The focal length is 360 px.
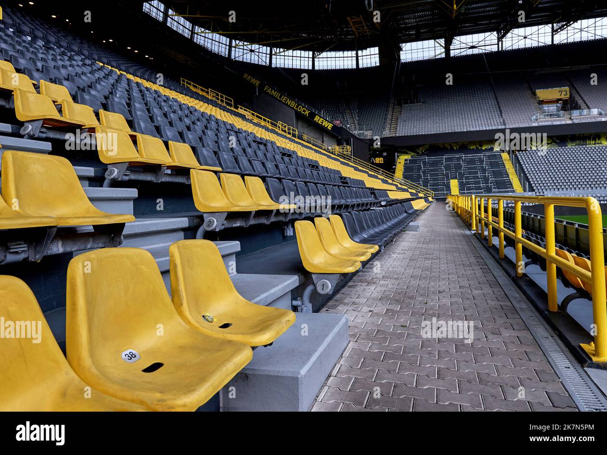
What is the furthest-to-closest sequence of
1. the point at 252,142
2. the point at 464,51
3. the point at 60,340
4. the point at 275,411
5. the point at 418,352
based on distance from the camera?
the point at 464,51 > the point at 252,142 > the point at 418,352 > the point at 275,411 > the point at 60,340

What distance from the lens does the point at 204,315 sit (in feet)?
4.27

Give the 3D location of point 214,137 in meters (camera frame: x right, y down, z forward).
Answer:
(-1.51, -1.53, 6.08)

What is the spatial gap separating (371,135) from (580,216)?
16419 mm

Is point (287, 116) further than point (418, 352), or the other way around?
point (287, 116)

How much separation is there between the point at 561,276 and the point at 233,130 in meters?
6.90

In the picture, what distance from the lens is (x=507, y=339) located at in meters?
1.99

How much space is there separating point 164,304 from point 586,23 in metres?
32.5

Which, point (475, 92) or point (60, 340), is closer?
point (60, 340)

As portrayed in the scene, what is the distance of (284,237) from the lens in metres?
3.86

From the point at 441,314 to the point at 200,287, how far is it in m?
1.74

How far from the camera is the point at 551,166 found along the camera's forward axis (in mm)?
21120

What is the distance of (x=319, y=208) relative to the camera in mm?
3900

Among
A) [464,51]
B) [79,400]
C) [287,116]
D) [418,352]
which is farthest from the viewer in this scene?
[464,51]

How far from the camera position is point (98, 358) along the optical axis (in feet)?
2.91

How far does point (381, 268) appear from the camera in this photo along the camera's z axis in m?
4.02

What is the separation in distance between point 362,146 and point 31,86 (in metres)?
22.8

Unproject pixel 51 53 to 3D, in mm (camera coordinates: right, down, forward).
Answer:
(-4752, -3282, 6779)

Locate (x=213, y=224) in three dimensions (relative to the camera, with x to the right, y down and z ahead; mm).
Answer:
(-578, -17, 2296)

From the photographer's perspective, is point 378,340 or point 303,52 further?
point 303,52

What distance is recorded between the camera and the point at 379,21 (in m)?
16.0

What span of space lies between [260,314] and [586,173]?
24.0m

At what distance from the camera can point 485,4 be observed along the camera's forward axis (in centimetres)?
1765
